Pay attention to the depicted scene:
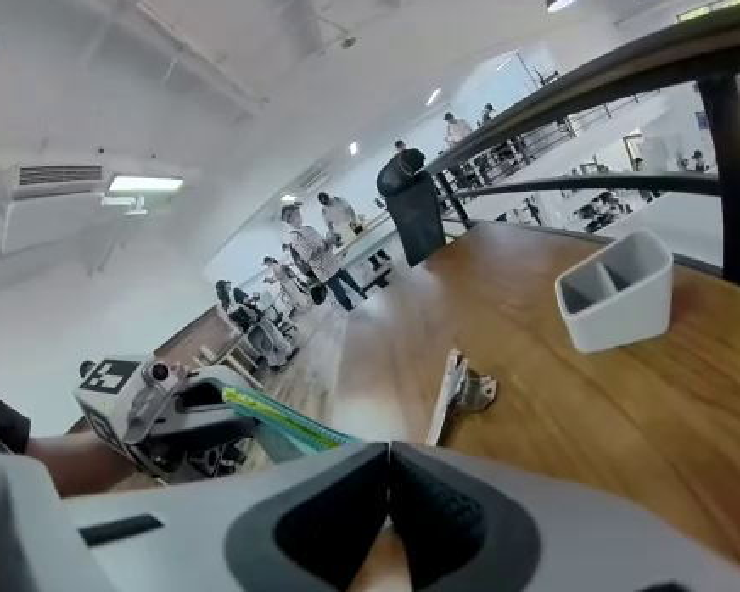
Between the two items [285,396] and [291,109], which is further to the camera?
[291,109]

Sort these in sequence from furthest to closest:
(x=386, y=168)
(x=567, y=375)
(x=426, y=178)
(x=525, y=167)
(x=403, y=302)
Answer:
(x=525, y=167), (x=386, y=168), (x=426, y=178), (x=403, y=302), (x=567, y=375)

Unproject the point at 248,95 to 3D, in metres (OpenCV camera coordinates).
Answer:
(-1.674, -2.732, 2.851)

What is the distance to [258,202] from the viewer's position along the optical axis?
3952 millimetres

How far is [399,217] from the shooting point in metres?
1.459

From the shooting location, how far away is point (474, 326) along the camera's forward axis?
16.26 inches

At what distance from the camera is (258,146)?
3.591 metres

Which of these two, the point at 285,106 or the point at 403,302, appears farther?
the point at 285,106

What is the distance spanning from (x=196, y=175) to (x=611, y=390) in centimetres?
513.7

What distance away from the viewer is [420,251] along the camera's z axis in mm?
1436

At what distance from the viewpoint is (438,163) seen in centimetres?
111.1

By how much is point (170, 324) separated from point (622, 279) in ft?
14.433

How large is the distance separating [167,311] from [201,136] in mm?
2579

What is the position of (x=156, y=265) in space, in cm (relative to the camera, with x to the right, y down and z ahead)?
(-344.9, -53.6, 350.8)

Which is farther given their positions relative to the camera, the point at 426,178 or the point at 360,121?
the point at 360,121

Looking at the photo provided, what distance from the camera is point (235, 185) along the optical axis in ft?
12.502

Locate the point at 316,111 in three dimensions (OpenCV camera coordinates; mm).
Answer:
(-841, -2822, 3437)

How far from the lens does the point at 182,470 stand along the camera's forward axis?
0.629 feet

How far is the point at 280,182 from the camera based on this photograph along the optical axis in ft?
12.649

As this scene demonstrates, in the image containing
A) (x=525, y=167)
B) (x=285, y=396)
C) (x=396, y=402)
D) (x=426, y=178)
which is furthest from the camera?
(x=525, y=167)

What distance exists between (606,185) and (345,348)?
758 millimetres

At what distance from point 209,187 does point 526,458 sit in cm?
498.1

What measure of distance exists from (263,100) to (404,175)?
3.593 meters
